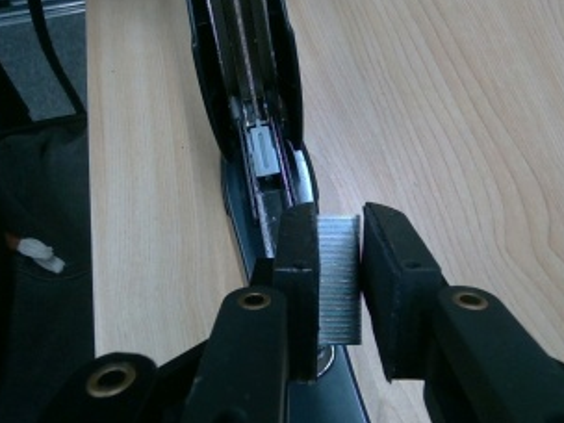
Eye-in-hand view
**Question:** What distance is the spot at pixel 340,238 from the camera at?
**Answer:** In camera coordinates, the spot at pixel 340,238 has a depth of 10.1 centimetres.

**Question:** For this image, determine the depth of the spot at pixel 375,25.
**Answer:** The spot at pixel 375,25 is at a depth of 29.3 centimetres.

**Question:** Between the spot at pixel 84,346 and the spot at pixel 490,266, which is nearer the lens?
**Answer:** Of the spot at pixel 84,346 and the spot at pixel 490,266, the one nearer the lens is the spot at pixel 490,266.

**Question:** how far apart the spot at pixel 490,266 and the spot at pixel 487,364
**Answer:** Going straight from the spot at pixel 490,266 to the spot at pixel 487,364 covers 18.3 centimetres.

